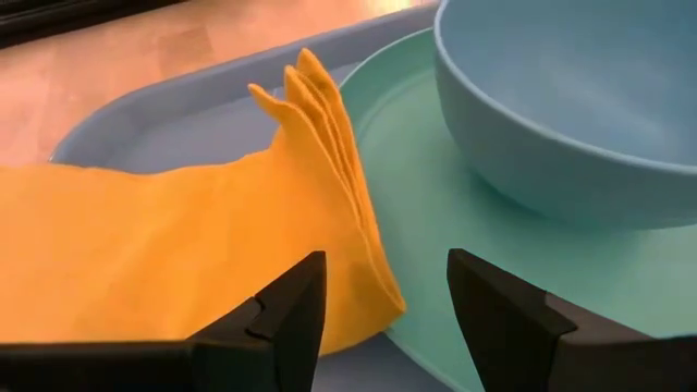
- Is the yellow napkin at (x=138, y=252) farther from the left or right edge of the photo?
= right
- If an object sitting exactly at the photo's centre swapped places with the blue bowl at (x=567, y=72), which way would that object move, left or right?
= right
